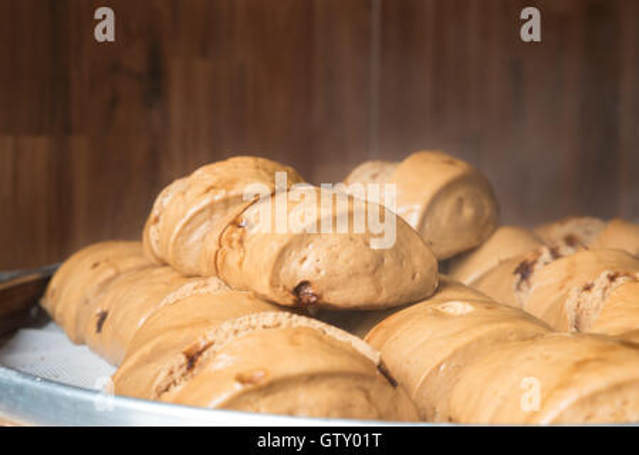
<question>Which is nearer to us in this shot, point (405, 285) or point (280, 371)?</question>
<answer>point (280, 371)</answer>
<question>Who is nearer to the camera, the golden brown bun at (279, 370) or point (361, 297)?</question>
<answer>the golden brown bun at (279, 370)</answer>
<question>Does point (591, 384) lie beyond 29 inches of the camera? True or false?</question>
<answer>false</answer>
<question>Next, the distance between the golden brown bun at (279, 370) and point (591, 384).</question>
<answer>3.5 inches</answer>
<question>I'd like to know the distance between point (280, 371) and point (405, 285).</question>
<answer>4.1 inches</answer>
